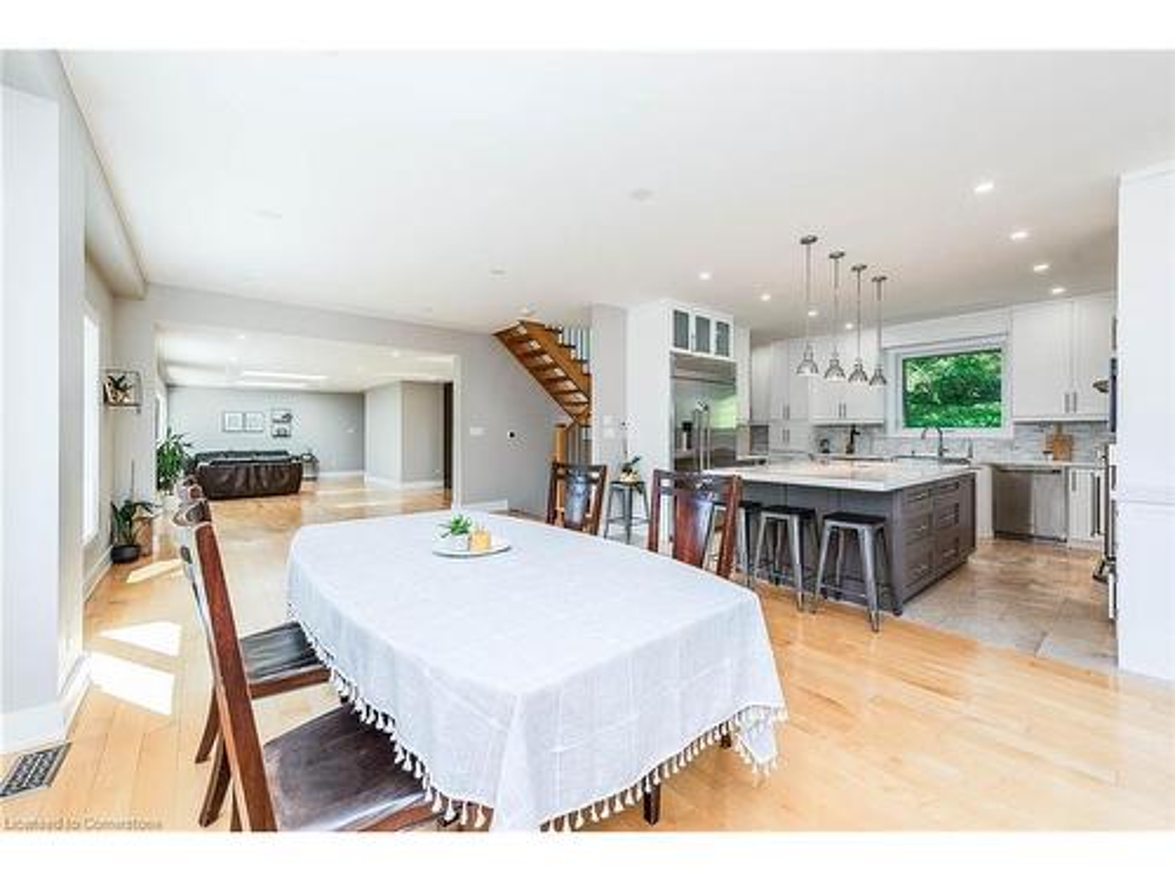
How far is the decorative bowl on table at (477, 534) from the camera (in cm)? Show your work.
Edges: (436, 535), (511, 546)
Real span ≈ 28.1 cm
Span in the image = √((511 - 436)² + (546 - 535)²) = 76 px
Focal length ≈ 530 px
Distance from the camera = focal length × real span / span in the image = 530 × 28.1 / 76 = 196.0 cm
